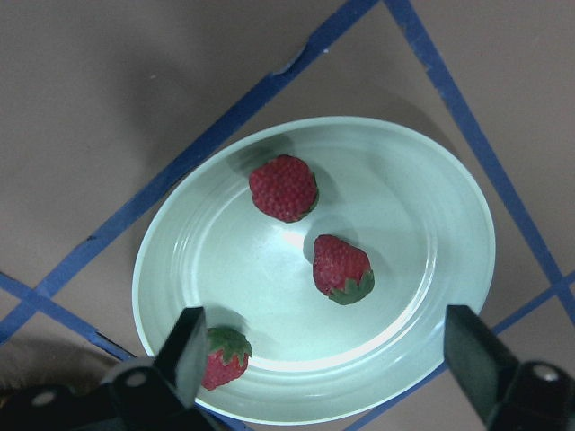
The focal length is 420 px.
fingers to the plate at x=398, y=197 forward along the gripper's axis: 7.7 centimeters
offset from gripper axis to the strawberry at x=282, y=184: 1.8 centimeters to the left; 4.4 centimeters up
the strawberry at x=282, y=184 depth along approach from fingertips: 4.7 centimeters
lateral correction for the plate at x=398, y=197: right
